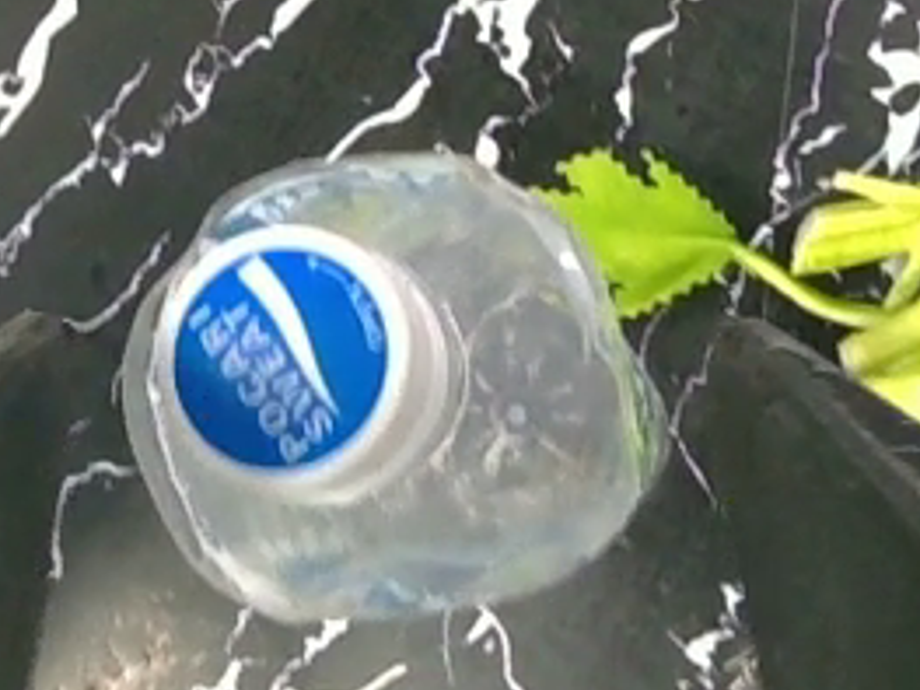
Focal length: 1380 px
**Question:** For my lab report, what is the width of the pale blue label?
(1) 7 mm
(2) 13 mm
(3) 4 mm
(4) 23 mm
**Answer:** 4

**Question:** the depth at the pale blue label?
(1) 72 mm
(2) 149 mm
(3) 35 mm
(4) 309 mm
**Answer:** 2

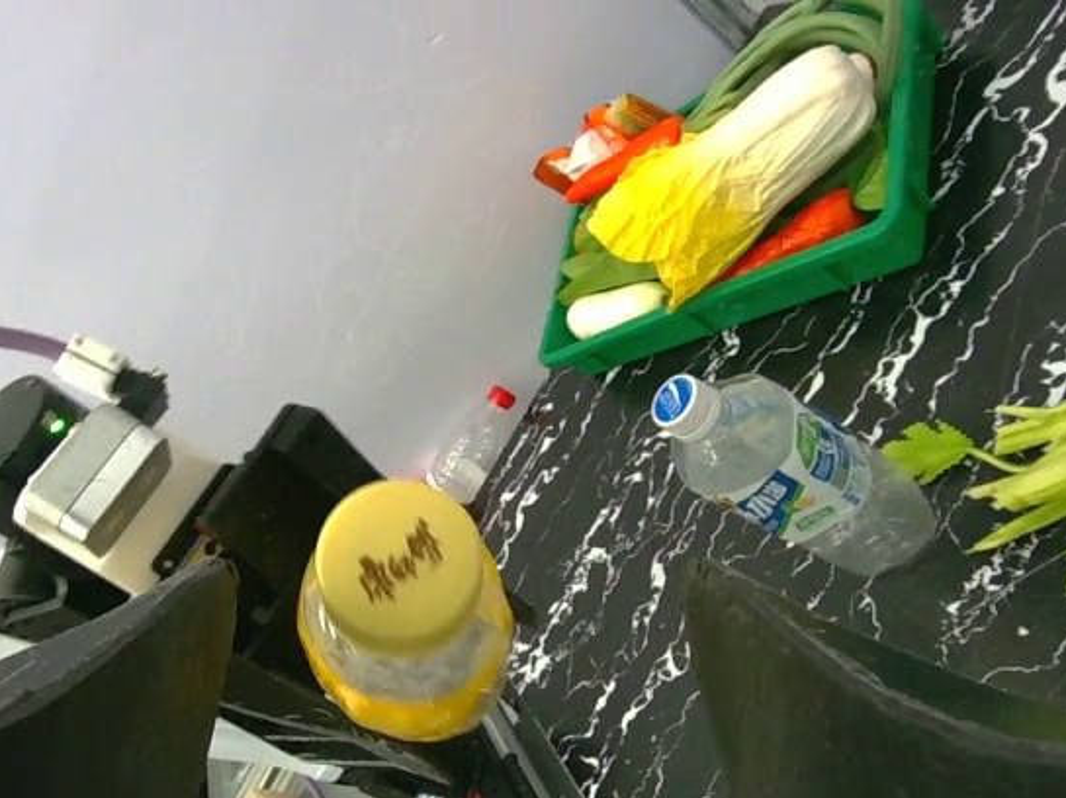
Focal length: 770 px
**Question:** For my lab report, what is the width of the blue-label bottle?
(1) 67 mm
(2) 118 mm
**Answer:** 1

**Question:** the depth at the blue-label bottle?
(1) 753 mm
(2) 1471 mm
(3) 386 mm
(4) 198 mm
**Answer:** 3

